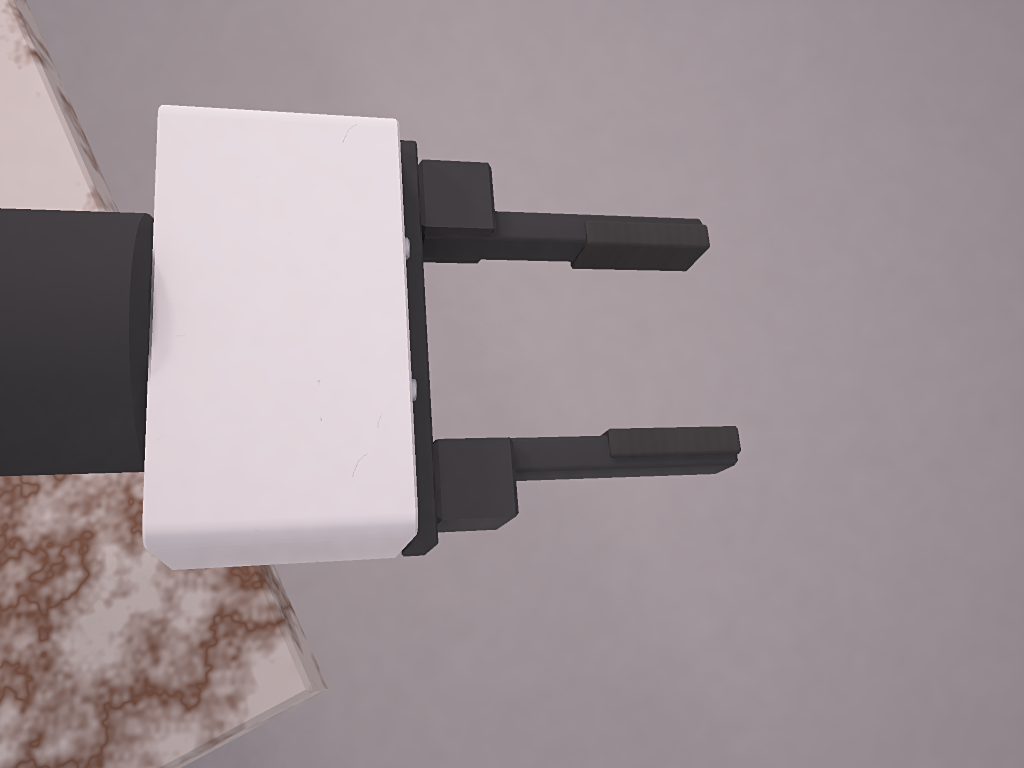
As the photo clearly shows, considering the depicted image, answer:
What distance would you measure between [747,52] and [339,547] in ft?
4.242

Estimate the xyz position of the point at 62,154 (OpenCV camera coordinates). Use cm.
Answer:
(-19.6, -10.0, 39.3)

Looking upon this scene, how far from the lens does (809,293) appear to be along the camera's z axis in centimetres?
120.9

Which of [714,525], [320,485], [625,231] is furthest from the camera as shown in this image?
[714,525]

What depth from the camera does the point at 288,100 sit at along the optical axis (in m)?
1.300

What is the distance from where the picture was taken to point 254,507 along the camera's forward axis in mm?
178

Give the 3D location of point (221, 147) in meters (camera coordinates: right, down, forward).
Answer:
(-0.064, -0.052, 0.199)

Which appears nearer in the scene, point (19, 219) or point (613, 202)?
point (19, 219)

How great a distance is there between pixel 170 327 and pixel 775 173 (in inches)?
47.04

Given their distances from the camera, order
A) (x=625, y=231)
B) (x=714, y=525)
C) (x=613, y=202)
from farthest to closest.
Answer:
(x=613, y=202) > (x=714, y=525) > (x=625, y=231)

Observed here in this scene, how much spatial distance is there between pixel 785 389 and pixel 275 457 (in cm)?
106.8

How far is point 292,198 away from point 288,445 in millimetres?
56

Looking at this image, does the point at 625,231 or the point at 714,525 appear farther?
the point at 714,525

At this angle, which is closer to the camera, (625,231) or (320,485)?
(320,485)

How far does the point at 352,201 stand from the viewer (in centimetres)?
20.2

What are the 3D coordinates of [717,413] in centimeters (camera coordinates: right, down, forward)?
(26.5, 3.8, 116.3)

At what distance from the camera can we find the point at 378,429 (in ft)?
0.617

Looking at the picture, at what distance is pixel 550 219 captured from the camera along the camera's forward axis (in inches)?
9.12

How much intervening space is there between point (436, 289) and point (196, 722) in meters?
0.923

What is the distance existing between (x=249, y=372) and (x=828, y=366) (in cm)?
109.9

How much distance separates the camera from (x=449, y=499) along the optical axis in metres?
0.201

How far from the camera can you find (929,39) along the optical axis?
1319 millimetres

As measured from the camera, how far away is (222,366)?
18.5 cm
